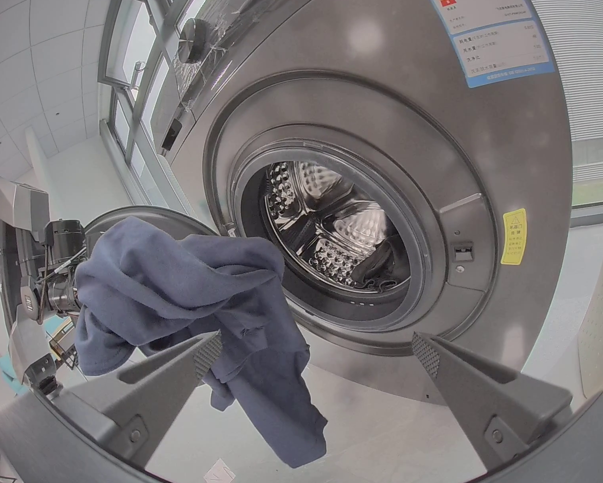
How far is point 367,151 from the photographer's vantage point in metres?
0.167

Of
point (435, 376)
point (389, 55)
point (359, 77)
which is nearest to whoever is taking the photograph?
point (435, 376)

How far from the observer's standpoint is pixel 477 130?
10.1 centimetres

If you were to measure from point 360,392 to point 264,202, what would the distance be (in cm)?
55.5

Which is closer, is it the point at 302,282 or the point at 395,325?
the point at 395,325

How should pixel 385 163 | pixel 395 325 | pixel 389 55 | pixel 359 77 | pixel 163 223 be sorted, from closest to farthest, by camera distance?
pixel 389 55 → pixel 359 77 → pixel 385 163 → pixel 395 325 → pixel 163 223

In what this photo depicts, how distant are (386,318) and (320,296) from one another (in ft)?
0.517

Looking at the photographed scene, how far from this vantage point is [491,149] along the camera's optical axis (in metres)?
0.101

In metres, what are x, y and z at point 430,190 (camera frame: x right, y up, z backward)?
(0.109, 0.042, -0.152)

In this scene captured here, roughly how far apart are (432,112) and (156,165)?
280.3 centimetres

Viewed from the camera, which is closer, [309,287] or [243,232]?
[243,232]

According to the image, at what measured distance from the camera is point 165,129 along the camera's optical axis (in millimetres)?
311

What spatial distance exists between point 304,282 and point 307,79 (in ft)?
1.207

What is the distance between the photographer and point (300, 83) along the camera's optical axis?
155mm

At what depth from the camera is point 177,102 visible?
24.8 centimetres

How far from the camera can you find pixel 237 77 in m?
0.179

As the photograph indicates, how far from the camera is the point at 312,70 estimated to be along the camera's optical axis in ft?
0.464

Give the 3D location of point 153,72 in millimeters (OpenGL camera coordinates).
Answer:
(-1305, 1430, -1219)

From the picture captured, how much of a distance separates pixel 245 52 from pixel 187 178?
291mm

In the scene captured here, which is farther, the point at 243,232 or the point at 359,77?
the point at 243,232

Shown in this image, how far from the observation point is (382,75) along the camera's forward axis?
116 mm

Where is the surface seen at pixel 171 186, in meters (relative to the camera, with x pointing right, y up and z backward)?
(-1.549, 0.628, -2.184)

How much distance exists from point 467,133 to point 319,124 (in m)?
0.127
